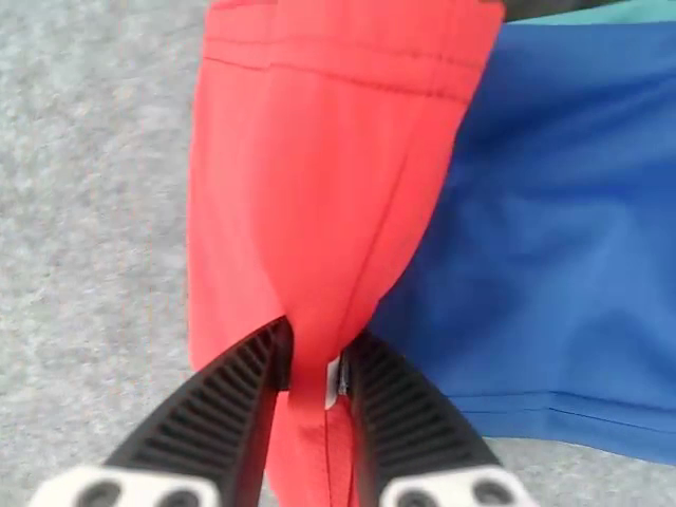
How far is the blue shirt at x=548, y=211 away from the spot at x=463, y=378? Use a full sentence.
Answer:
The vector from the blue shirt at x=548, y=211 to the spot at x=463, y=378 has a length of 2.9 in.
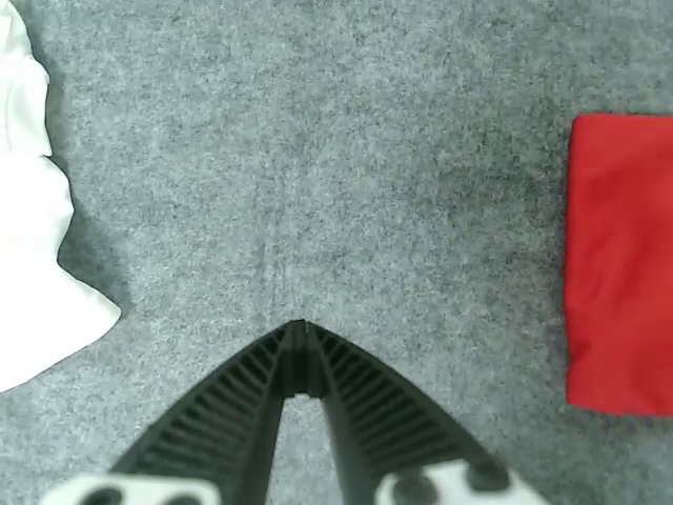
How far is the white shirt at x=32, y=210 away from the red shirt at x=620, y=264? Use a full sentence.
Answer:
The vector from the white shirt at x=32, y=210 to the red shirt at x=620, y=264 has a length of 12.3 in.
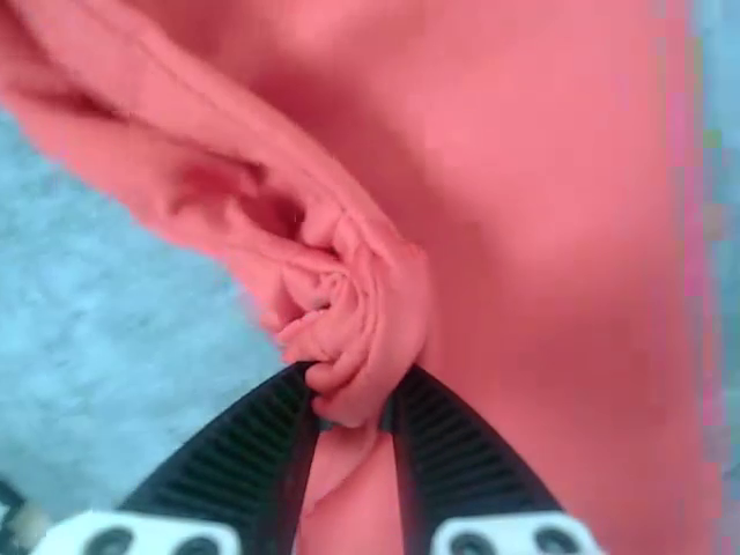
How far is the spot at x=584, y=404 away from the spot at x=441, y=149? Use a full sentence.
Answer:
The vector from the spot at x=584, y=404 to the spot at x=441, y=149 has a length of 3.2 in.
